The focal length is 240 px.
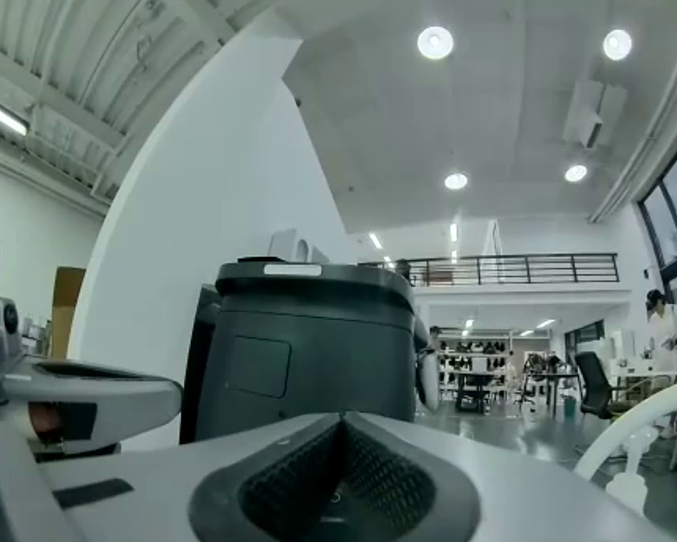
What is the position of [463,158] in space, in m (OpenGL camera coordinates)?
(2.577, 2.403, -4.450)

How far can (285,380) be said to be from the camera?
461 mm

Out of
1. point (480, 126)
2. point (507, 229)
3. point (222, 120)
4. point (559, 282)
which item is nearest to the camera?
point (222, 120)

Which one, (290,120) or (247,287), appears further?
(290,120)

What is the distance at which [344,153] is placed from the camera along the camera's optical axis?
507.1 centimetres

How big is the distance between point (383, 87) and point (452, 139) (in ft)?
5.449

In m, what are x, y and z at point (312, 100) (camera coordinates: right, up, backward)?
(-0.520, 3.371, -4.223)

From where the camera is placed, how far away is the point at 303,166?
8.608ft

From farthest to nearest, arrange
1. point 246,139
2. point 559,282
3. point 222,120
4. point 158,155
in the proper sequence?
point 559,282, point 246,139, point 222,120, point 158,155

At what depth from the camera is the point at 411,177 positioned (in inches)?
203.43

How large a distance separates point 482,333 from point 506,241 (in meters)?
2.336

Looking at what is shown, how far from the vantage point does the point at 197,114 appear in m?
0.537

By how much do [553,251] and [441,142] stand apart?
3.665 metres

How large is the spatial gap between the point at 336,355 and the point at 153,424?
39.9cm

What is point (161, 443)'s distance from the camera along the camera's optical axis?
377 mm

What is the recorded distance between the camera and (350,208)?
614.2 centimetres

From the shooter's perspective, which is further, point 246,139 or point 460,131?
point 460,131

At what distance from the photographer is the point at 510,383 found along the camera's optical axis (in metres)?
3.930

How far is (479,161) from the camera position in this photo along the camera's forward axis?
440.6cm

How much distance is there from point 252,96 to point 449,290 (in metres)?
5.497

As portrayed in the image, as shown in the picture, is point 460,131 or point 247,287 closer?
point 247,287

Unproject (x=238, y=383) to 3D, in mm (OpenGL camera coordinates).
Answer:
(-228, -250, -480)

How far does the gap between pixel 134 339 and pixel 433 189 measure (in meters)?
5.928
